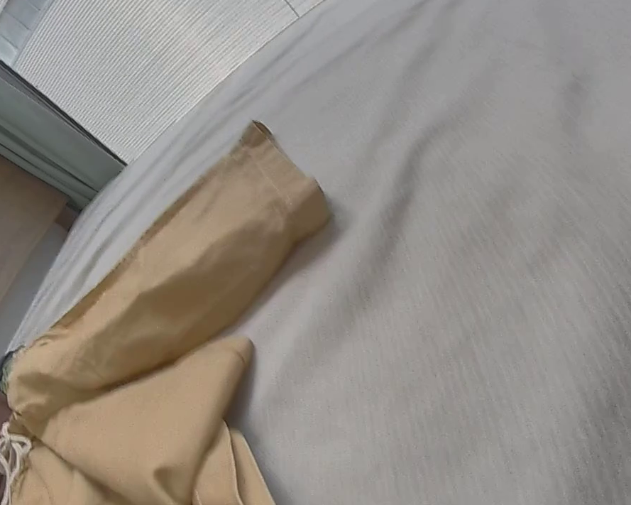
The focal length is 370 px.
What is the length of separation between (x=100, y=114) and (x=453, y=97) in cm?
131.6

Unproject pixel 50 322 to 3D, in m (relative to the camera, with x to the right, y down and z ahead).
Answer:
(-0.484, 0.111, 0.558)

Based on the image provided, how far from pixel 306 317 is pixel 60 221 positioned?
1397 millimetres

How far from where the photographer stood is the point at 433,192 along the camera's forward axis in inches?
6.99

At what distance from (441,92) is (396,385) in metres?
0.194

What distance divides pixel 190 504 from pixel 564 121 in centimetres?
23.2

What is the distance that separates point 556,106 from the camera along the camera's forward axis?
0.539 ft

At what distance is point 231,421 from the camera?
0.534 ft

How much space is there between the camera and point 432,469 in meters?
0.100

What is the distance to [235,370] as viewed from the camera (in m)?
0.170

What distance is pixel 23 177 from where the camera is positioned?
1.123 m

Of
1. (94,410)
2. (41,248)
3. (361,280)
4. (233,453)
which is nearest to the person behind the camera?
(233,453)

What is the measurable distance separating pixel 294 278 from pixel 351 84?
0.225 meters

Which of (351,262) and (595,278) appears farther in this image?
(351,262)

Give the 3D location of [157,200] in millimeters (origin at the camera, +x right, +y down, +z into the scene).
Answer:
(-237, -85, 533)

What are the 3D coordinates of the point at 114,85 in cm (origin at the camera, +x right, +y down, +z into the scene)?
(-66.3, -59.8, 112.2)

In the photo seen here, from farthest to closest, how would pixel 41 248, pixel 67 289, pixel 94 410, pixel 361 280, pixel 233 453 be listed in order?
1. pixel 41 248
2. pixel 67 289
3. pixel 94 410
4. pixel 361 280
5. pixel 233 453

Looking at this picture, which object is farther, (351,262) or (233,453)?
(351,262)

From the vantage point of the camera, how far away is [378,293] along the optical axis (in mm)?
159

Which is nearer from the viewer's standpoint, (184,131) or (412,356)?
(412,356)

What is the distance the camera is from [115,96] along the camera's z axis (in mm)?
1140

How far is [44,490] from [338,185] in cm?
35.6

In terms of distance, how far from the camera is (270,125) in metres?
0.408
